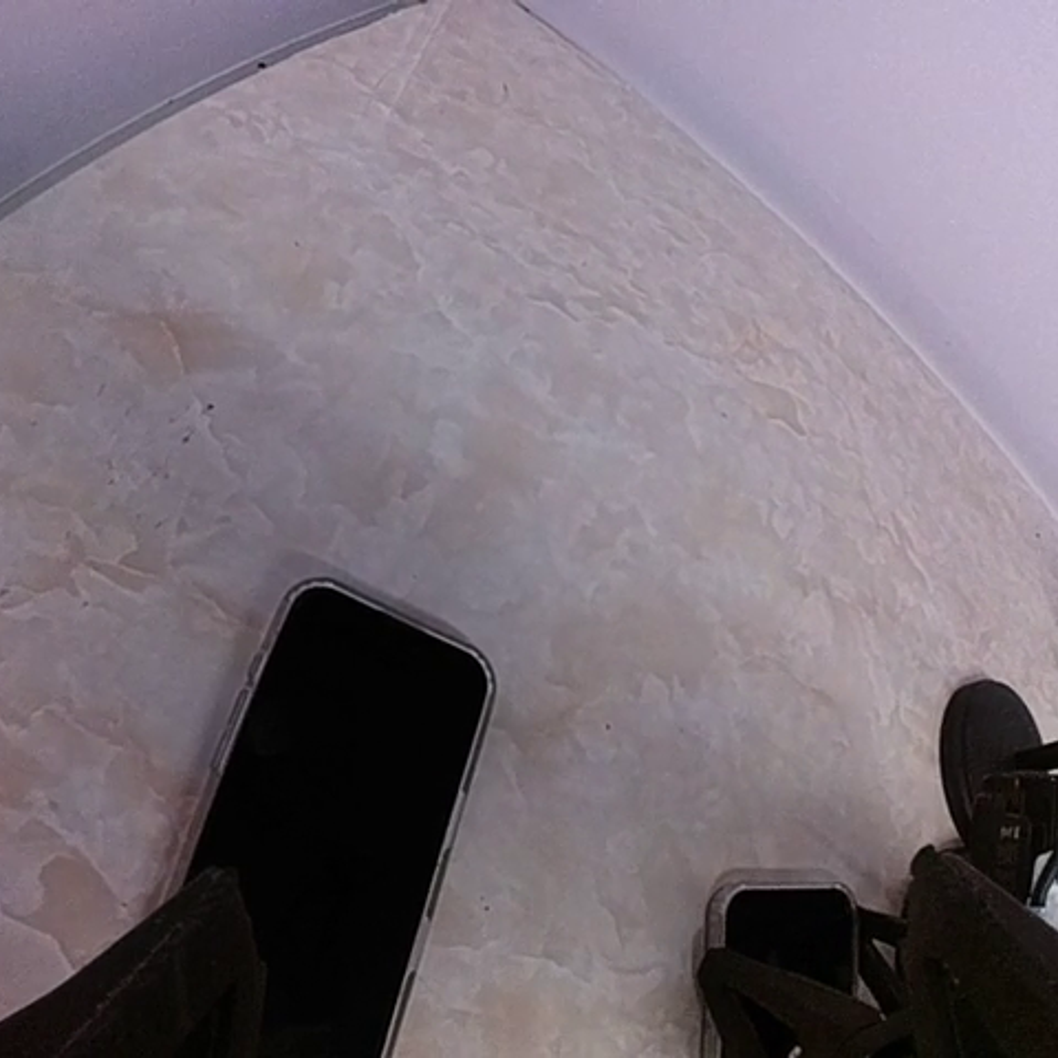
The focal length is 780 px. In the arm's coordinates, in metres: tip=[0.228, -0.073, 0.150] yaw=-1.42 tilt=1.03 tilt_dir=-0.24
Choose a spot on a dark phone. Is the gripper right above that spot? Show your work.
Dark phone: pixel (336, 805)
Spot straight below the gripper: (321, 895)
Error right in the image ~ 0.003 m
Error up in the image ~ 0.027 m
Image right, in the arm's axes = (cos(yaw), sin(yaw)) = (cos(-1.42), sin(-1.42)) = (0.150, -0.989)
Image up, in the arm's axes = (-sin(yaw), cos(yaw)) = (0.989, 0.150)
Move = error right * image right + error up * image up = 0.003 * (0.150, -0.989) + 0.027 * (0.989, 0.150) = (0.027, 0.001) m
New position = tip + move = (0.228, -0.073) + (0.027, 0.001) = (0.255, -0.072) m
Distance to move = sqrt(0.027**2 + 0.001**2) = 0.027 m
Lined up (within 0.02 m)? 0.027 >= 0.02, so no
